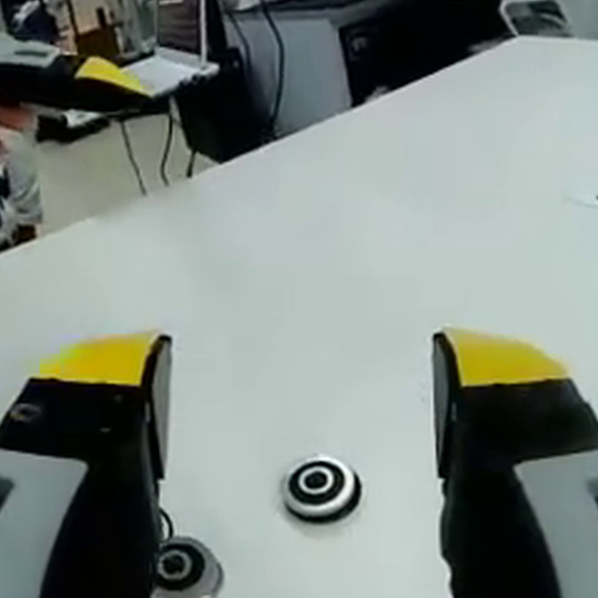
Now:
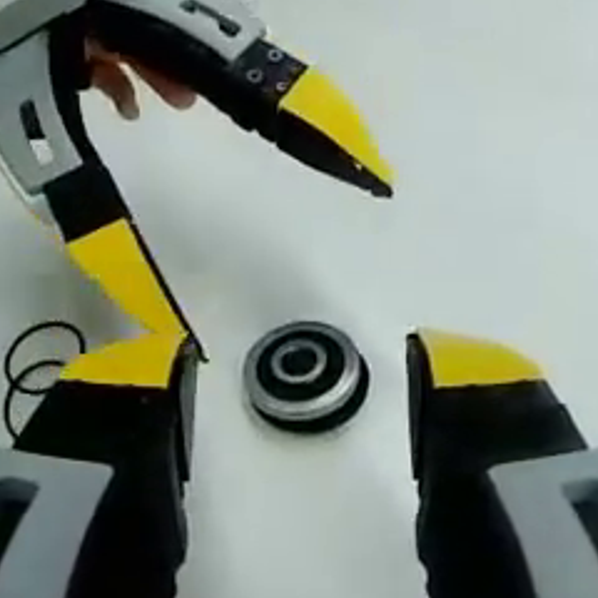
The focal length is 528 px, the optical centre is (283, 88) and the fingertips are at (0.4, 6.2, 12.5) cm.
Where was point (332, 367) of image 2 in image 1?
[338, 482]
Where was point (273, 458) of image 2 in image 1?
[301, 543]
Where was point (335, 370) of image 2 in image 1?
[339, 483]
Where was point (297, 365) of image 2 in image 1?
[315, 482]
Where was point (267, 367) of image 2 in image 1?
[296, 484]
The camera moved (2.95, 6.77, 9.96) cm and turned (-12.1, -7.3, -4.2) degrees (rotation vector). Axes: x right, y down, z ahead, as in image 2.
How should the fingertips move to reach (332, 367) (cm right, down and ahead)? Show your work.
Same point in image 1: (338, 482)
Lens distortion: significant, but it mostly cancels in the depth
Without the rotation = (338, 482) rotated by (12.1, 7.3, 4.2) degrees = (374, 340)
Parallax in x = 374 - 332 = 42 px
Pixels from centre = 374 - 283 = 91 px
Depth = (focal length · move right - pixels from centre · move ahead) / parallax = (528 · 2.95 - 91 · 9.96) / 42 = (1557.6 - 906.36) / 42 = 651.24 / 42 = 15.5 cm
Right of the camera ≈ 1.6 cm
Down from the camera ≈ 9.1 cm
From the fingertips = (right, down, depth) - fingertips = (1.6, 9.1, 15.5) - (0.4, 6.2, 12.5) = (1.2, 2.9, 3.0) cm
Between the fingers? no
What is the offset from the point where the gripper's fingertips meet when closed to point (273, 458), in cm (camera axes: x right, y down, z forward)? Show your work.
Same point in image 1: (301, 543)
Lens distortion: too large to triangulate
Depth ≈ 14.8 cm
Right of the camera ≈ -0.4 cm
Down from the camera ≈ 12.6 cm
From the fingertips = (right, down, depth) - fingertips = (-0.4, 12.6, 14.8) - (0.4, 6.2, 12.5) = (-0.8, 6.4, 2.3) cm
Between the fingers? no
